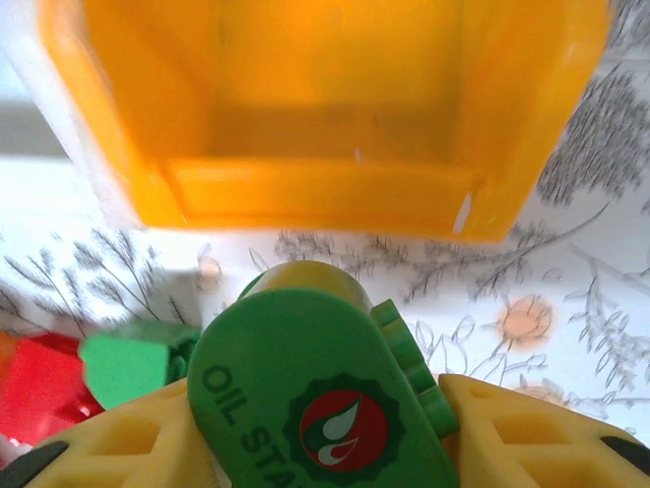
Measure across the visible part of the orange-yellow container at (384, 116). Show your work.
Actual span ≈ 11.9 cm
Edge pixels: (86, 120), (567, 120)
Span in the image = 567 − 86 = 481 px
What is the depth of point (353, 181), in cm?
11.8
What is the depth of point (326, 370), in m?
0.07
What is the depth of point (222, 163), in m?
0.12
